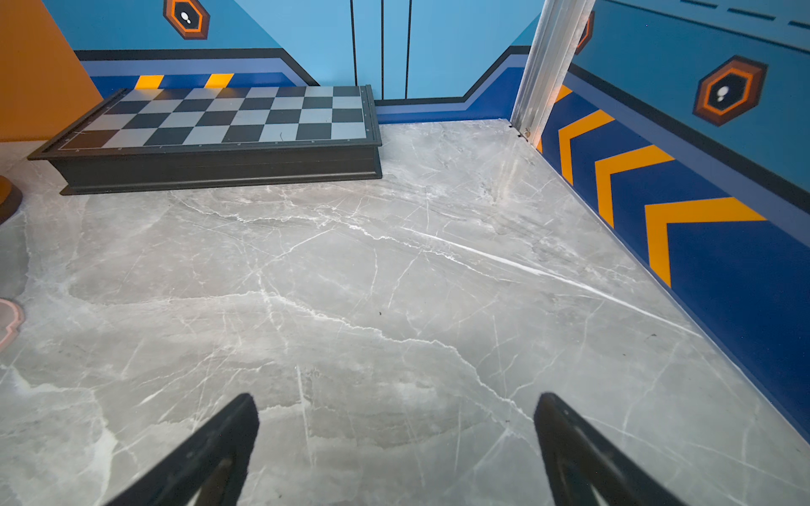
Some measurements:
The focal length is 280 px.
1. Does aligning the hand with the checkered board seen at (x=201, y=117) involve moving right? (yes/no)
No
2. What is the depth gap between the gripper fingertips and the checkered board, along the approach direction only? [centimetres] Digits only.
27.6
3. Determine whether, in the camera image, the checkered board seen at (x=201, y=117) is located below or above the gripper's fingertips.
Above
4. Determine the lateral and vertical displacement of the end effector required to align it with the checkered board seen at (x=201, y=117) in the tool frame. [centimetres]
21.9 left / 6.8 up
